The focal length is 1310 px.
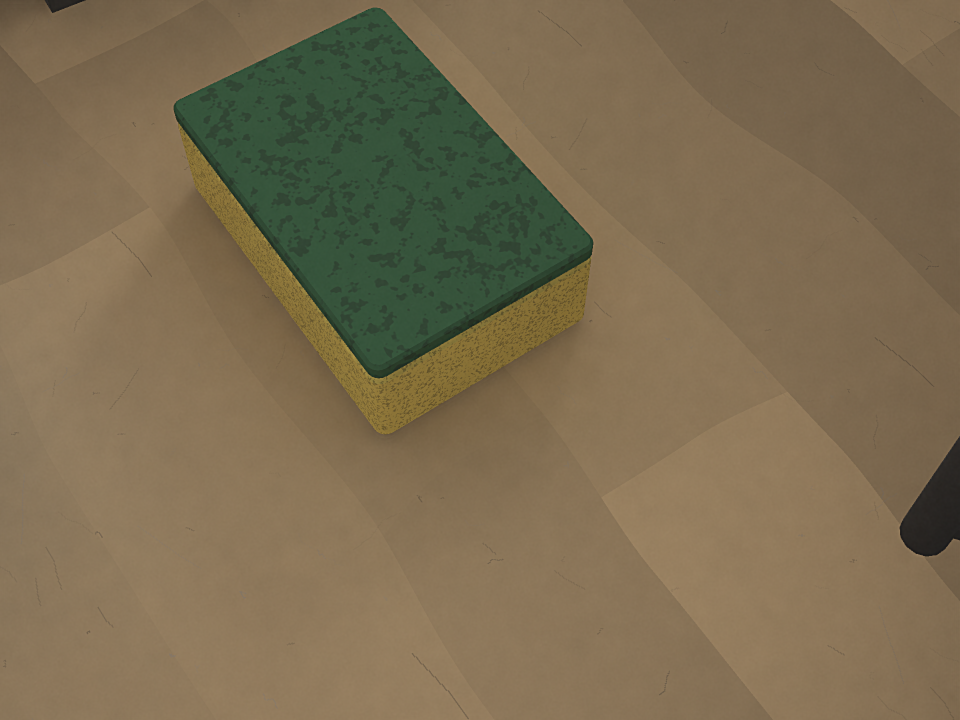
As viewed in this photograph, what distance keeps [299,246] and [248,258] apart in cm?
4.6

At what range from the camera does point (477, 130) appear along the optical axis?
1.230 feet

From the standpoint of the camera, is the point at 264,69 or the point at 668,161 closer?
the point at 264,69

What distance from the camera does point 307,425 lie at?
0.368 meters

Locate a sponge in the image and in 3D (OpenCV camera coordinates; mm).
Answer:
[385,215], at (-26, -40, 359)

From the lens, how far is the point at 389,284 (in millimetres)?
347

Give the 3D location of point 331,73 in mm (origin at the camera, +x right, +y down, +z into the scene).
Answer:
(-44, -84, 386)

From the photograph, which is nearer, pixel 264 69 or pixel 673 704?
pixel 673 704

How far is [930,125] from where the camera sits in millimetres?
427

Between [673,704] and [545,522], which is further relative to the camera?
[545,522]

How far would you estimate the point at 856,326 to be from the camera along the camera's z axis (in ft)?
1.267

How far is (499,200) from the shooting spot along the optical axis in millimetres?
362

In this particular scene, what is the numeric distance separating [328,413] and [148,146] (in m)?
0.116

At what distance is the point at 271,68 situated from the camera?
38.7cm

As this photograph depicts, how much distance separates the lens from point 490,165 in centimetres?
36.8

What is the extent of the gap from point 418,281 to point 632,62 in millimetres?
139

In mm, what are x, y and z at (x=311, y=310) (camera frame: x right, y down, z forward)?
(-46, -13, 357)

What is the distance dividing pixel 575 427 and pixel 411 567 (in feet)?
0.202
